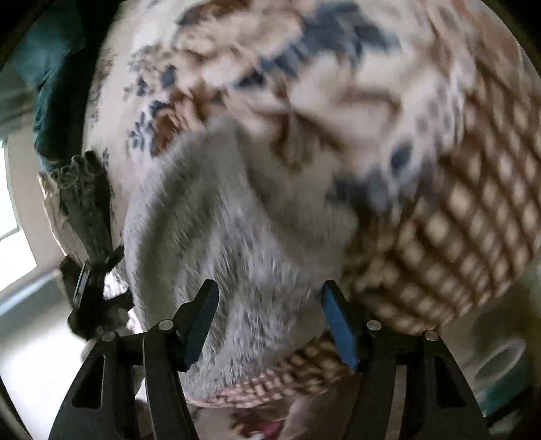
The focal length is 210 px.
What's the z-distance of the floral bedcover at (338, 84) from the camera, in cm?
13.4 centimetres
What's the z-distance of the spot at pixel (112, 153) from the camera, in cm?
34.1 centimetres
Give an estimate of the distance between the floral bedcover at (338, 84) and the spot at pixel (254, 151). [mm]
97 millimetres
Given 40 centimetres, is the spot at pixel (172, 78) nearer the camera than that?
yep
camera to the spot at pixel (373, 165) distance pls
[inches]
5.7 inches
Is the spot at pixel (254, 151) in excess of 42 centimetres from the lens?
nope
